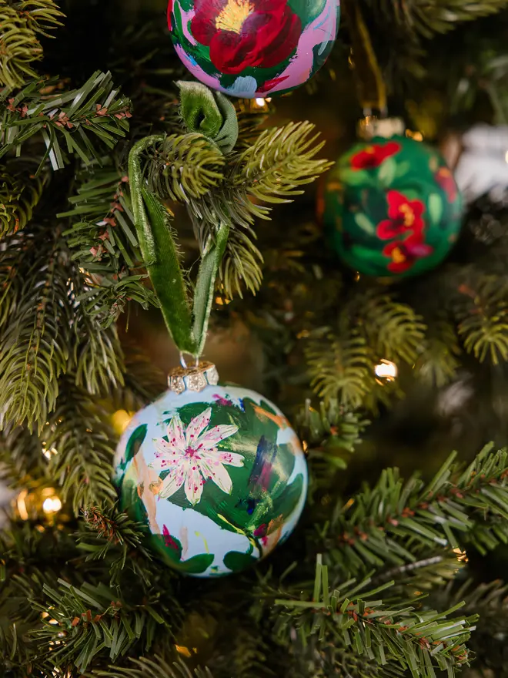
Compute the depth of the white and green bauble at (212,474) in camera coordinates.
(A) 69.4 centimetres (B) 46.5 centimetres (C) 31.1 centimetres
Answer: (C)
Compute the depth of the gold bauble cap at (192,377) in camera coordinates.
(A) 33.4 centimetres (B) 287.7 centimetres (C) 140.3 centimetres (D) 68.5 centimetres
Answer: (A)
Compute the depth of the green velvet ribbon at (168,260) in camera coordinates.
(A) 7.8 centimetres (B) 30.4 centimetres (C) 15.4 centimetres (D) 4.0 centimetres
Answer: (B)
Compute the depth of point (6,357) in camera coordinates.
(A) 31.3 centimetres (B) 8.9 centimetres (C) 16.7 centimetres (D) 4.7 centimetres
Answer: (A)
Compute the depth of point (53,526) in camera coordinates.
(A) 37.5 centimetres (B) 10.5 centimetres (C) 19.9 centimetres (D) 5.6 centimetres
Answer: (A)
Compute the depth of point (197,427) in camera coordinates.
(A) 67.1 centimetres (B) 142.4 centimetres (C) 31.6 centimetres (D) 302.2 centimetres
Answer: (C)
